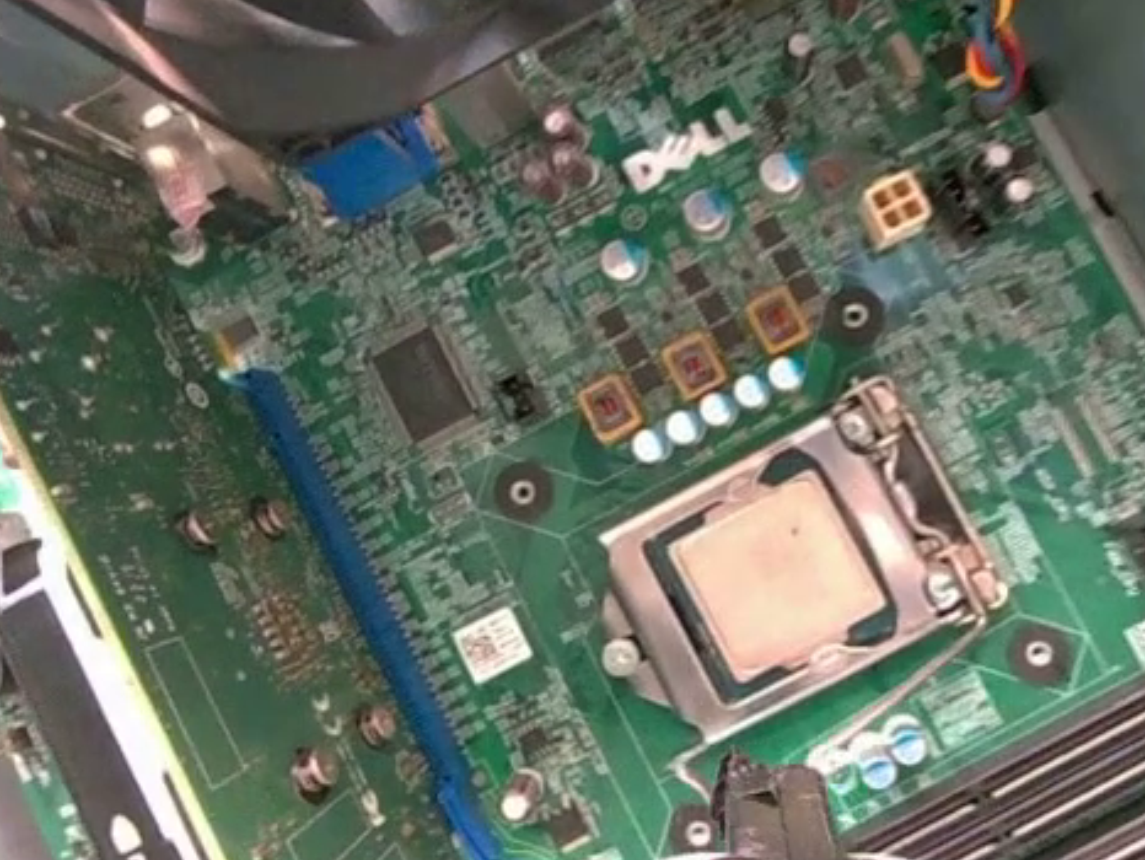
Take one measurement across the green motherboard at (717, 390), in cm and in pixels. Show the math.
Physical size ≈ 18.3 cm
Opposite edges: (77, 560), (1120, 284)
Size in pixels = √((1120 − 77)² + (560 − 284)²) = 1079 px
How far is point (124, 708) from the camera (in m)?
0.125
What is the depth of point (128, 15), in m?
0.109
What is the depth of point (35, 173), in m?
0.158
